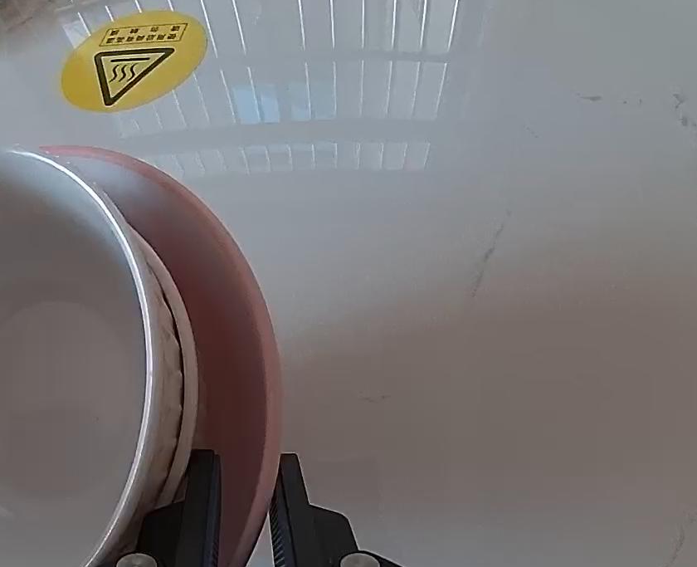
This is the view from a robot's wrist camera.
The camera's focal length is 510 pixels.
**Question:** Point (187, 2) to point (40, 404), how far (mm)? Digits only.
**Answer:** 296

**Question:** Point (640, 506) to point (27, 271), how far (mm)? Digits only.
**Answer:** 260

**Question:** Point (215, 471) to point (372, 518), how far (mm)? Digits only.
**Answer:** 110

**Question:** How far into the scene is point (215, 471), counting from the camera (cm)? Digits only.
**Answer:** 9.7

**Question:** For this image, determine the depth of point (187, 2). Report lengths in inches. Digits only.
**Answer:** 12.1

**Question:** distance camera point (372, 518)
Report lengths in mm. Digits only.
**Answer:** 186

